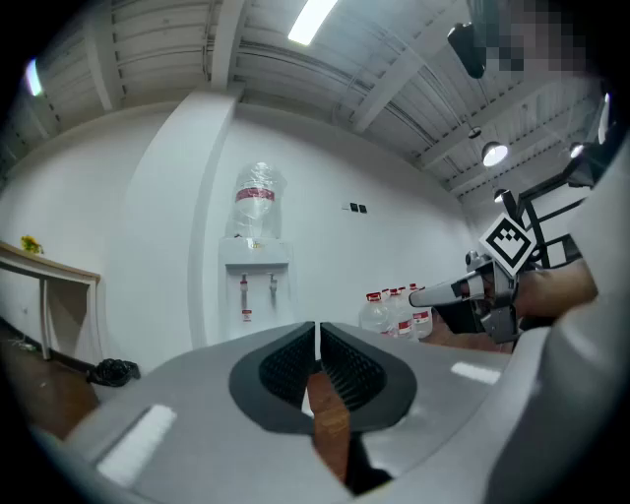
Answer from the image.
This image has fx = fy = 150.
Between point 432,172 and point 277,115, the greater distance from the camera belongs to point 432,172.
Measured from the camera, the farther of point 440,219 and point 435,297 is point 440,219.
The straight-line distance between point 339,228 and point 277,115 is 1.65 m.
The distance between the lens and point 339,228 is 1.35 m.
The distance from the camera to point 315,244 is 1.20 m.
